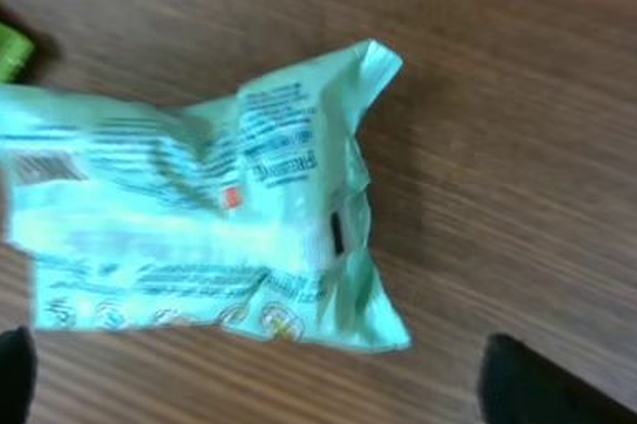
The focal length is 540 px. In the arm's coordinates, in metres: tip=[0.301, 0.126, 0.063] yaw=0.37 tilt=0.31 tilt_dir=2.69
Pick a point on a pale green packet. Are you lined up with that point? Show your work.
Pale green packet: pixel (189, 207)
Spot straight below the gripper: (286, 284)
Error right in the picture ≈ -0.024 m
Error up in the picture ≈ 0.017 m
Picture right, in the arm's axes = (cos(yaw), sin(yaw)) = (cos(0.37), sin(0.37)) = (0.932, 0.362)
Picture up, in the arm's axes = (-sin(yaw), cos(yaw)) = (-0.362, 0.932)
Move = error right * picture right + error up * picture up = -0.024 * (0.932, 0.362) + 0.017 * (-0.362, 0.932) = (-0.029, 0.007) m
New position = tip + move = (0.301, 0.126) + (-0.029, 0.007) = (0.272, 0.133) m
Distance to move = sqrt((-0.029)^2 + 0.007^2) = 0.030 m
Lined up (within 0.02 m)? 0.030 >= 0.02, so no
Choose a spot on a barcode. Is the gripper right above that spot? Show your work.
Barcode: pixel (50, 166)
Spot straight below the gripper: (286, 284)
Error right in the picture ≈ -0.061 m
Error up in the picture ≈ 0.025 m
Picture right, in the arm's axes = (cos(yaw), sin(yaw)) = (cos(0.37), sin(0.37)) = (0.932, 0.362)
Picture up, in the arm's axes = (-sin(yaw), cos(yaw)) = (-0.362, 0.932)
Move = error right * picture right + error up * picture up = -0.061 * (0.932, 0.362) + 0.025 * (-0.362, 0.932) = (-0.066, 0.001) m
New position = tip + move = (0.301, 0.126) + (-0.066, 0.001) = (0.235, 0.127) m
Distance to move = sqrt((-0.066)^2 + 0.001^2) = 0.066 m
Lined up (within 0.02 m)? 0.066 >= 0.02, so no
